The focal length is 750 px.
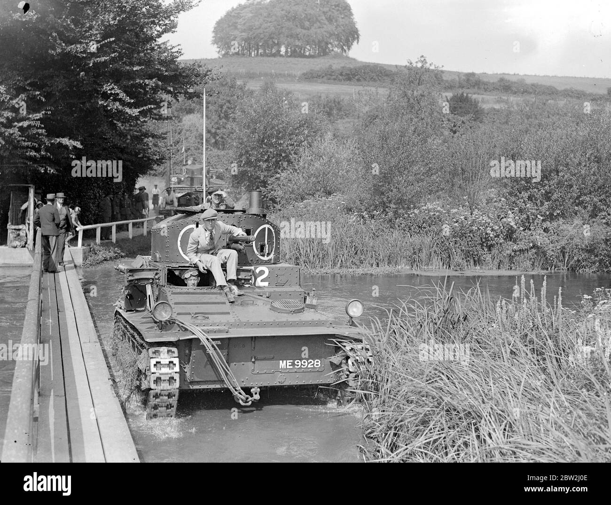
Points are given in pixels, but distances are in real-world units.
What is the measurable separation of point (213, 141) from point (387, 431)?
55.2 meters

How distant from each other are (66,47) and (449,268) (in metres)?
14.4

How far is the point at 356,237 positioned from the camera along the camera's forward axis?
84.7 feet

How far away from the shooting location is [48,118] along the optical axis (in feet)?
74.0

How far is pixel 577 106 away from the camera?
5281cm

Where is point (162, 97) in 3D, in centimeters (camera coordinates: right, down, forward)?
(-516, -560, 2703)

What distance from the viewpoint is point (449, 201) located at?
3062cm

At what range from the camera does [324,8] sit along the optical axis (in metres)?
29.8

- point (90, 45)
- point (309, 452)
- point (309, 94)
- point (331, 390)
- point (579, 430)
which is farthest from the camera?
point (309, 94)

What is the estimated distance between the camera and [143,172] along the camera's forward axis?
106 feet

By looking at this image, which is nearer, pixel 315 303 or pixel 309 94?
pixel 315 303

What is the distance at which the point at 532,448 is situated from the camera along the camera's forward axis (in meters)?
5.83

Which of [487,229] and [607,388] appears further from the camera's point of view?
[487,229]

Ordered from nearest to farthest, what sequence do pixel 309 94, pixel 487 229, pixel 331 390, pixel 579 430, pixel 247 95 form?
1. pixel 579 430
2. pixel 331 390
3. pixel 487 229
4. pixel 247 95
5. pixel 309 94

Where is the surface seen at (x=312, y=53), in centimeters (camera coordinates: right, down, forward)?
(47, -1383, 5206)

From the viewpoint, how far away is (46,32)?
21.5 m

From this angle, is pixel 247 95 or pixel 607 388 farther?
pixel 247 95

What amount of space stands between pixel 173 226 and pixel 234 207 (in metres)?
1.18

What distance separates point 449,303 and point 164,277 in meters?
3.84

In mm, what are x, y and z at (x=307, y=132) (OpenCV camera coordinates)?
(120, -6816, 42531)

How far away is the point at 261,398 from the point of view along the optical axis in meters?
9.72

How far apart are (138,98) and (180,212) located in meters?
14.2

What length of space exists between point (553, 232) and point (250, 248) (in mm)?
19392
